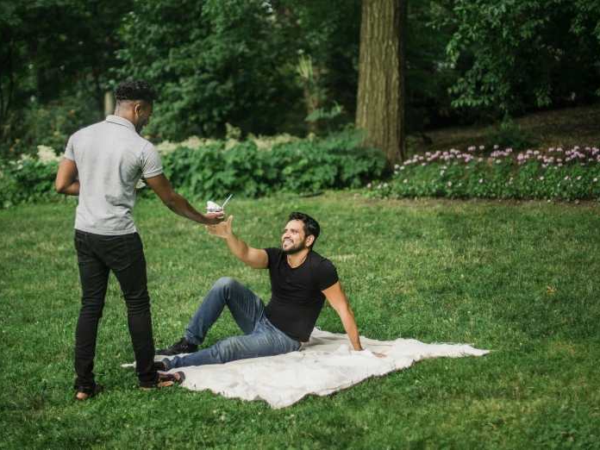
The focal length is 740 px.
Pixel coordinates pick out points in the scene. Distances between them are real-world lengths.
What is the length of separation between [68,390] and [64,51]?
59.4 ft

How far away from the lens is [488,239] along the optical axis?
8.62 metres

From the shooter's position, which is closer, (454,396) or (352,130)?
(454,396)

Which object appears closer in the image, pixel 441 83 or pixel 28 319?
pixel 28 319

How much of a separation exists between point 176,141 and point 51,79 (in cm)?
817

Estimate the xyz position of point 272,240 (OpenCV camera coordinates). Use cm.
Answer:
(-35, 21, 957)

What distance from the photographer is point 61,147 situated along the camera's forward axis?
52.3 feet

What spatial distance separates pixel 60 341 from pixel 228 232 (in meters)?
2.08

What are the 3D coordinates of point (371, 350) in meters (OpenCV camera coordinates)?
(0.54, 0.94, 5.54)

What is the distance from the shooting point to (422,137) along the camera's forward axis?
15208 millimetres

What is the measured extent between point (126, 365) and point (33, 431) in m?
1.08

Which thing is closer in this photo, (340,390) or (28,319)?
(340,390)

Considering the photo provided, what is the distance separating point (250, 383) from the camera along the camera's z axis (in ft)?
16.2

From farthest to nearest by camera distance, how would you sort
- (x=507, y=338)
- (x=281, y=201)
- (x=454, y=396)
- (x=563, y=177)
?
(x=281, y=201) > (x=563, y=177) > (x=507, y=338) > (x=454, y=396)

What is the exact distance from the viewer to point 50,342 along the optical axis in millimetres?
6215

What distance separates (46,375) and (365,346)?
7.75 ft

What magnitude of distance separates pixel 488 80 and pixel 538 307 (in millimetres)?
5839

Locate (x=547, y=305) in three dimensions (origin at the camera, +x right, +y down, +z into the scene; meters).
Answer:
(2.15, 0.70, 6.43)

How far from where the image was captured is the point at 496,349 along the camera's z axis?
5.52 meters

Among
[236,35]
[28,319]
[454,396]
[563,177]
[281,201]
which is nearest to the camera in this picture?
[454,396]

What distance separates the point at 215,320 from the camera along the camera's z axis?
5.59 meters

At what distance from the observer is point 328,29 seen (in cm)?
1553

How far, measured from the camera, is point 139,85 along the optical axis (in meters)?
4.68
